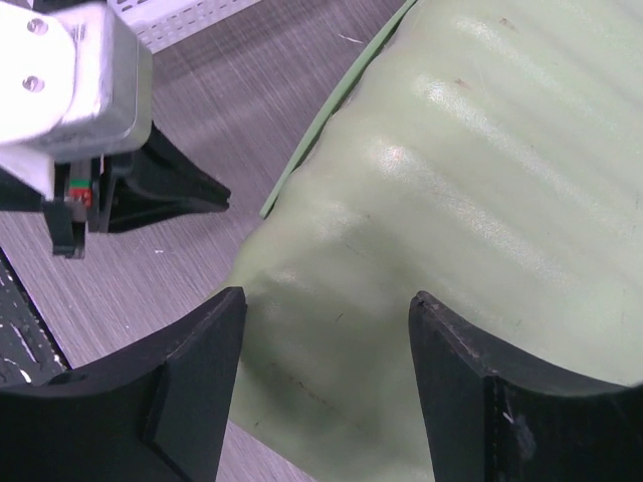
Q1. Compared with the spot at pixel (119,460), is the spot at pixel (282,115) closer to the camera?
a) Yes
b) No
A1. b) No

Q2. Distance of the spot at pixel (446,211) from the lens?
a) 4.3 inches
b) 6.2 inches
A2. b) 6.2 inches

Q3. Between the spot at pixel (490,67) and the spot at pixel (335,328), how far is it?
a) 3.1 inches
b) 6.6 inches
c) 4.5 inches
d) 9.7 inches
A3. c) 4.5 inches

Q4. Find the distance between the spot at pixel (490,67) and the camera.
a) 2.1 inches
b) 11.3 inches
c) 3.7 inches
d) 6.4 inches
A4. d) 6.4 inches

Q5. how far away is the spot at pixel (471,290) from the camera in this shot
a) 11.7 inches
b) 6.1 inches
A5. b) 6.1 inches

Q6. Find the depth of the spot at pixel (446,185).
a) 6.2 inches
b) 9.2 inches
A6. a) 6.2 inches

